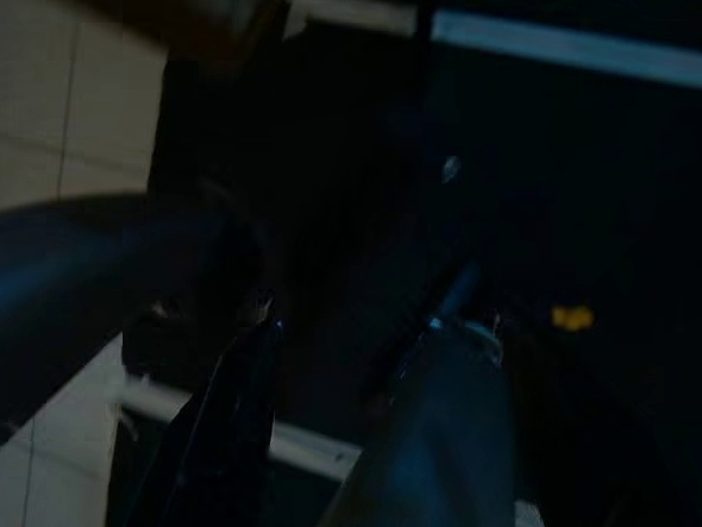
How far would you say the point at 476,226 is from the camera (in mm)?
561

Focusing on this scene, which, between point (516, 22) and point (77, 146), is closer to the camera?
point (516, 22)

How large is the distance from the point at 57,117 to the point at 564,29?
77.7 cm

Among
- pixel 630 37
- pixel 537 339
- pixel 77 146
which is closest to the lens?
pixel 537 339

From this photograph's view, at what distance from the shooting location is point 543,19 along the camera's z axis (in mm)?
536

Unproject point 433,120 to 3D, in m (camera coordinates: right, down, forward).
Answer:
(0.099, -0.170, 0.575)

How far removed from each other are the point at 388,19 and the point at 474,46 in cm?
11.2

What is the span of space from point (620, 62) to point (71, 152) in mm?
799

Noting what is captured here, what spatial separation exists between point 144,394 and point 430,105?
602mm

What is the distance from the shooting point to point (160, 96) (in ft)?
2.35

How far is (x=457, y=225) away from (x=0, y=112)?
2.697 feet

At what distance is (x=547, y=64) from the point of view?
535 millimetres

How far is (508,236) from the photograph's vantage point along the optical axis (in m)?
0.55

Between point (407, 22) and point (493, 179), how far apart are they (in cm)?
21.8

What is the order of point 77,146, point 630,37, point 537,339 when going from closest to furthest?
point 537,339
point 630,37
point 77,146

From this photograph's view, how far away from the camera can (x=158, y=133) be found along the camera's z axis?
70.5 cm

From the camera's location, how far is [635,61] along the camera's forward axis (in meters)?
0.51

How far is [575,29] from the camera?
52.6 cm

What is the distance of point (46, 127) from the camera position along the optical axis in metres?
0.81

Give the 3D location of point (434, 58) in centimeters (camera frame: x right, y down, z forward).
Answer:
(10.0, -24.3, 57.2)

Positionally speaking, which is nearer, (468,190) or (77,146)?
(468,190)

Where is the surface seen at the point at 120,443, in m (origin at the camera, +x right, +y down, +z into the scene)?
(-0.377, 0.295, 0.787)

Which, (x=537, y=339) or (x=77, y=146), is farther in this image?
(x=77, y=146)
